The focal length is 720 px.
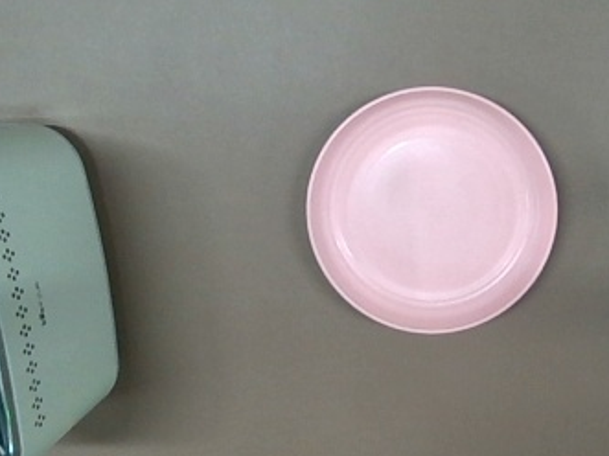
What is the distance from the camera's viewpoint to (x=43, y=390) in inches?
20.62

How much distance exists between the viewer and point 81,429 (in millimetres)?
676

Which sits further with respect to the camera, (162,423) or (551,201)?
(162,423)

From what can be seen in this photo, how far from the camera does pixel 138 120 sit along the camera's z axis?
0.614 metres

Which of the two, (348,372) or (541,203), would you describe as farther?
(348,372)

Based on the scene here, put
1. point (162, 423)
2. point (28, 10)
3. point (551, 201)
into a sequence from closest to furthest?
point (551, 201) < point (28, 10) < point (162, 423)

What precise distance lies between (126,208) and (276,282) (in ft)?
0.469

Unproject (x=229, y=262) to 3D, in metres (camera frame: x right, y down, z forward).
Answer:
(-0.063, 0.029, 0.622)

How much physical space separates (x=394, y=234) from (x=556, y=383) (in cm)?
18.9

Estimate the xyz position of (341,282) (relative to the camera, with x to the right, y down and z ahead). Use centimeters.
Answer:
(3.1, 4.5, 59.3)

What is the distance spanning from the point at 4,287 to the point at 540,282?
0.401 meters

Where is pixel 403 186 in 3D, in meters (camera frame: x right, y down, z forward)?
(0.082, -0.034, 0.581)

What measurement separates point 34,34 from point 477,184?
1.264ft

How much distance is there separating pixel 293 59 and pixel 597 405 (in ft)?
1.268

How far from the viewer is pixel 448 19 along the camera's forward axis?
1.816 feet

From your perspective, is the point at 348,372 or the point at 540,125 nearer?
the point at 540,125

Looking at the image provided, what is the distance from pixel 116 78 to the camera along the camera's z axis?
0.611 metres

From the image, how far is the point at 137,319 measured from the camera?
646 mm

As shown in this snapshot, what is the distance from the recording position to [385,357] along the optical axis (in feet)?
2.007

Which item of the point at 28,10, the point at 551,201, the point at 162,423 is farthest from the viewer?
the point at 162,423

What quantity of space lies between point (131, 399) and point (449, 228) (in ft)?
1.068

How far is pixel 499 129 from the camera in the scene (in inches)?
21.86

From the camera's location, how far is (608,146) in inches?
21.53
